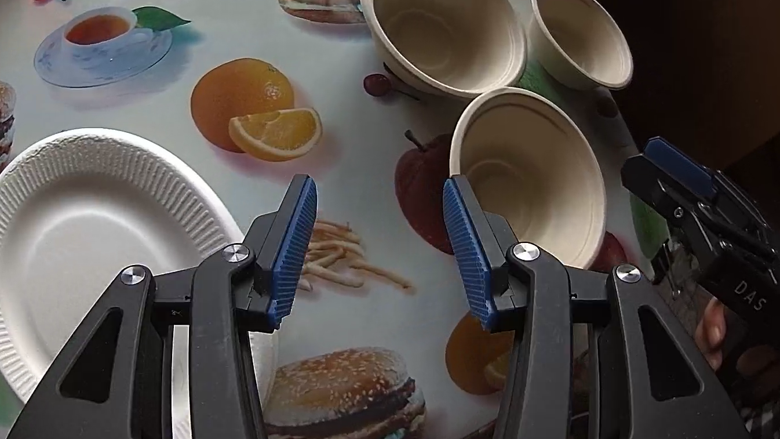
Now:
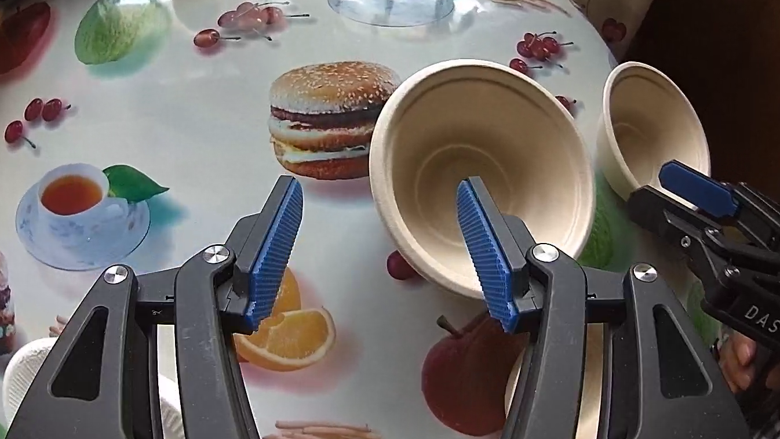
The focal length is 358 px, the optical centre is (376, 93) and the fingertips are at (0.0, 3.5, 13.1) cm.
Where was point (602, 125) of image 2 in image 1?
[534, 19]
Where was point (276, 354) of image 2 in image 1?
[270, 145]
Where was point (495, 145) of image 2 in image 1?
[450, 18]
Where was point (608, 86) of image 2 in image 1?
out of view
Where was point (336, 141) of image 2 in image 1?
[326, 0]
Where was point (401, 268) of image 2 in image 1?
[376, 87]
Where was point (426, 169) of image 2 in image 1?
[394, 22]
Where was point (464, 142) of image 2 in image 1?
[426, 10]
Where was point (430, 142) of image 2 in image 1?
[400, 3]
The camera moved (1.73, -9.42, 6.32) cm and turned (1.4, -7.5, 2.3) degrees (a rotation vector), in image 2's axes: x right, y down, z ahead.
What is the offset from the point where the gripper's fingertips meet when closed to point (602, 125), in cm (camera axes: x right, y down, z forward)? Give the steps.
Same point in image 1: (534, 19)
Lens distortion: too large to triangulate
Estimated depth ≈ 21.6 cm
Right of the camera ≈ 16.0 cm
Down from the camera ≈ 2.2 cm
From the fingertips = (right, down, depth) - fingertips = (16.0, 2.2, 21.6) - (0.0, 3.5, 13.1) = (16.0, -1.3, 8.5) cm
Between the fingers? no
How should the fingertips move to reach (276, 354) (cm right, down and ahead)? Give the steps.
Same point in image 1: (270, 145)
Lens distortion: too large to triangulate
Estimated depth ≈ 13.9 cm
Right of the camera ≈ -5.0 cm
Down from the camera ≈ 13.0 cm
From the fingertips = (right, down, depth) - fingertips = (-5.0, 13.0, 13.9) - (0.0, 3.5, 13.1) = (-5.0, 9.5, 0.8) cm
Between the fingers? no
